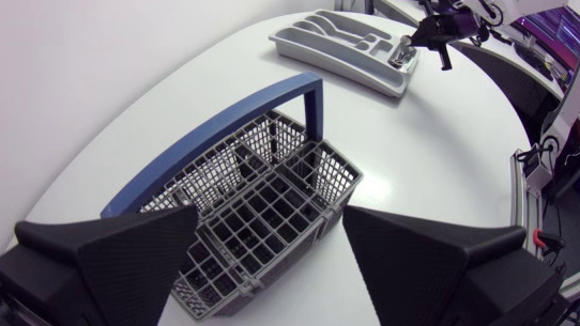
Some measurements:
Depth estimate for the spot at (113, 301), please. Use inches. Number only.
1.7

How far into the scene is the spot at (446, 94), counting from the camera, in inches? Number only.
20.6

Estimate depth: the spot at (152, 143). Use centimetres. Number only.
42.8

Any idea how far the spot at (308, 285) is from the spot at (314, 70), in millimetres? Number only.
474

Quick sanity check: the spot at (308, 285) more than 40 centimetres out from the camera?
no

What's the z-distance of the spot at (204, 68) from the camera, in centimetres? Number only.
57.4

